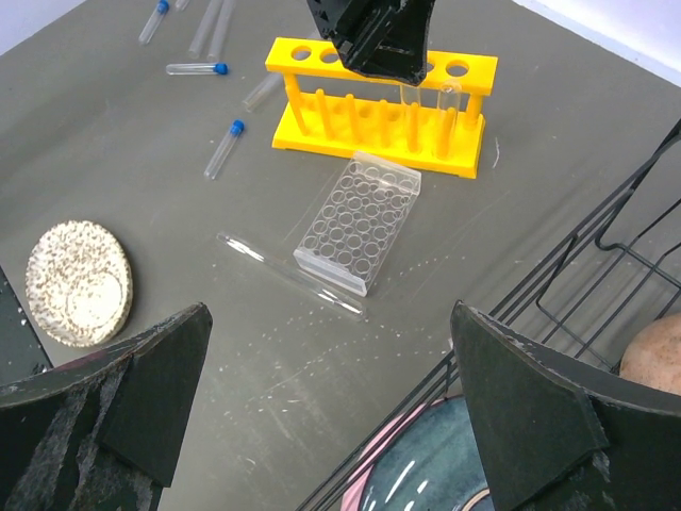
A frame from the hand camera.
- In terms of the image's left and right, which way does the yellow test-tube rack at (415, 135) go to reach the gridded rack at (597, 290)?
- right
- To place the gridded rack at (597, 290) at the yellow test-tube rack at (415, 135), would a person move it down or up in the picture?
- up
